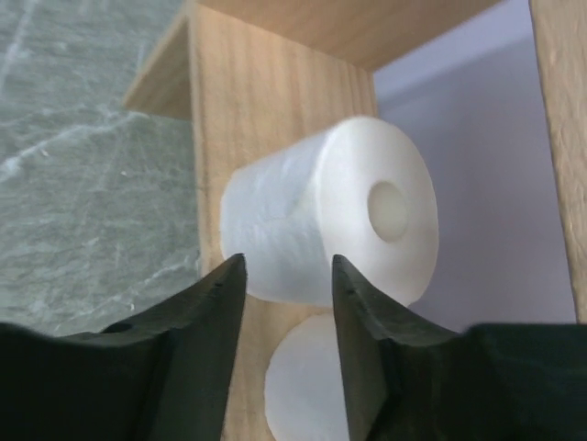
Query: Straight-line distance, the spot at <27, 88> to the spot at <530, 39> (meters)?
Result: That's roughly 0.522m.
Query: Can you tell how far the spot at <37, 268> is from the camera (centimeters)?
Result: Looks like 35.2cm.
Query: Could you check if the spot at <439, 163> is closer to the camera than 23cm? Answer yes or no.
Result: No
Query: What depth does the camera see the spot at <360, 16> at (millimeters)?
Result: I'd estimate 288mm.
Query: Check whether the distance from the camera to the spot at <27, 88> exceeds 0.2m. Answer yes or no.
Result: Yes
